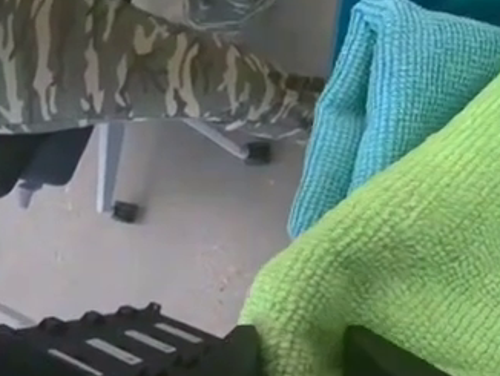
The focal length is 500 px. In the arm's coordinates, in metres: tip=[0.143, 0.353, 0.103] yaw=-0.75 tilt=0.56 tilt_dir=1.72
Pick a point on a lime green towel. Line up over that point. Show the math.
Lime green towel: at (299, 361)
Where the gripper would land: (299, 342)
Gap right in the image ≈ 0.003 m
Gap up in the image ≈ -0.003 m
Image right, in the arm's axes = (cos(yaw), sin(yaw)) = (cos(-0.75), sin(-0.75)) = (0.732, -0.682)
Image up, in the arm's axes = (-sin(yaw), cos(yaw)) = (0.682, 0.732)
Move = gap right × image right + gap up × image up = 0.003 × (0.732, -0.682) + (-0.003) × (0.682, 0.732) = (0.000, -0.004) m
New position = tip + move = (0.143, 0.353) + (0.000, -0.004) = (0.143, 0.349) m
Length of the move = √(0.000² + (-0.004)²) = 0.004 m
Lined up before moving (within 0.02 m)? 0.004 < 0.02, so yes
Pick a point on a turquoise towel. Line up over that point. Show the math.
Turquoise towel: at (375, 85)
Where the gripper would land: (299, 342)
Gap right in the image ≈ 0.008 m
Gap up in the image ≈ 0.065 m
Image right, in the arm's axes = (cos(yaw), sin(yaw)) = (cos(-0.75), sin(-0.75)) = (0.732, -0.682)
Image up, in the arm's axes = (-sin(yaw), cos(yaw)) = (0.682, 0.732)
Move = gap right × image right + gap up × image up = 0.008 × (0.732, -0.682) + 0.065 × (0.682, 0.732) = (0.050, 0.042) m
New position = tip + move = (0.143, 0.353) + (0.050, 0.042) = (0.193, 0.395) m
Length of the move = √(0.050² + 0.042²) = 0.065 m
Lined up before moving (within 0.02 m)? 0.065 ≥ 0.02, so no
